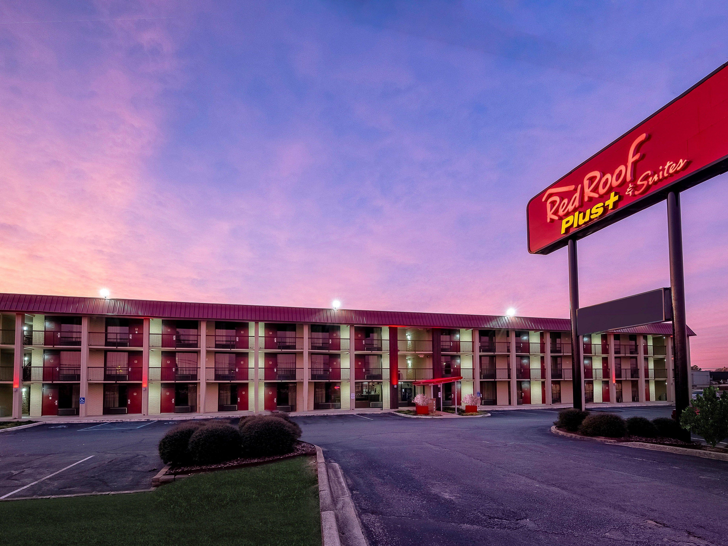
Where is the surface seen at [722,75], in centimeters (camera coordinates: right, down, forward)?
(1213, -668, 1672)

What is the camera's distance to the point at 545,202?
88.7ft

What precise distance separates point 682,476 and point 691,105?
43.1ft

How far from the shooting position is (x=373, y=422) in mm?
30889

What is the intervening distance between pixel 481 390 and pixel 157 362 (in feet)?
97.4

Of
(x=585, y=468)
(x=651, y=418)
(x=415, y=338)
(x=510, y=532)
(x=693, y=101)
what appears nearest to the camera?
(x=510, y=532)

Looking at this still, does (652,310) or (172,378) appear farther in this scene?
(172,378)

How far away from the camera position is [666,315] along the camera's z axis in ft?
61.7

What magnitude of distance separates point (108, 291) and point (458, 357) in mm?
31249

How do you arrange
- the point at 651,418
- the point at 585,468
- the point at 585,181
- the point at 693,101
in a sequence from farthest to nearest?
the point at 651,418 → the point at 585,181 → the point at 693,101 → the point at 585,468

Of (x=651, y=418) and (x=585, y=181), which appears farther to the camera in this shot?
(x=651, y=418)

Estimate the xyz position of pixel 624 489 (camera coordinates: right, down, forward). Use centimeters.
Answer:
(554, 461, 1050)

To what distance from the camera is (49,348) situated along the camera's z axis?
37.3m

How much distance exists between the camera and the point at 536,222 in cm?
2779

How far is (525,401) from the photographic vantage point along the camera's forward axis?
4924cm

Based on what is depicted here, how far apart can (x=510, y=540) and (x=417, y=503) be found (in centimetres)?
243

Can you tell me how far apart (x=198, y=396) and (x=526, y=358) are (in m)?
31.3

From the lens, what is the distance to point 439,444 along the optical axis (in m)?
18.3

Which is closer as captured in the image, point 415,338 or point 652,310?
point 652,310

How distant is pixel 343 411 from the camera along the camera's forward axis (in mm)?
41301

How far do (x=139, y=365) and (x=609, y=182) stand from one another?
1402 inches

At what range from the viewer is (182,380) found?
39192 mm

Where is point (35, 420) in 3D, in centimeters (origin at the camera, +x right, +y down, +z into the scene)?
(-2267, 1018, 3394)
